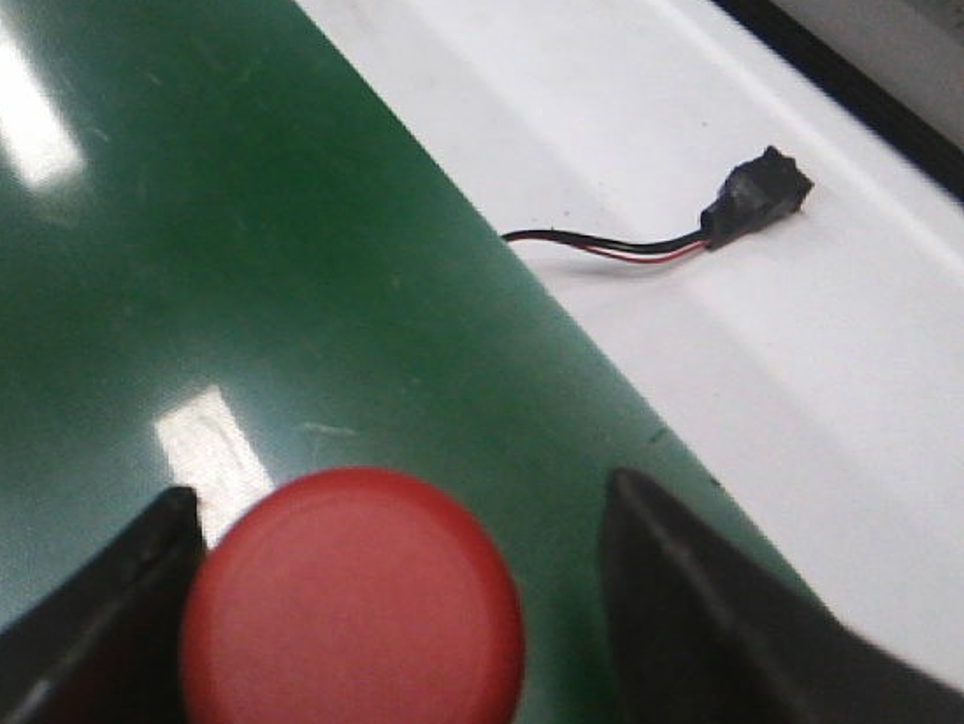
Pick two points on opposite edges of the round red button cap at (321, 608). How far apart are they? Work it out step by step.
True size: about 3.7 cm
Edges: (187, 608), (517, 608)
Size in the image = 517 - 187 = 330 px
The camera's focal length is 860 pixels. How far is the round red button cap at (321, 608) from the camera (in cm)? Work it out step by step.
Depth = focal length * true size / size in the image = 860 * 3.7 / 330 = 9.6 cm
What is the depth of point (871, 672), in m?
0.069
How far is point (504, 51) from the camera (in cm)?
34.3
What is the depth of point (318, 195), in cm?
22.1
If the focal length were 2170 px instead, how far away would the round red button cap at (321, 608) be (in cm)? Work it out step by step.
Depth = focal length * true size / size in the image = 2170 * 3.7 / 330 = 24.3 cm
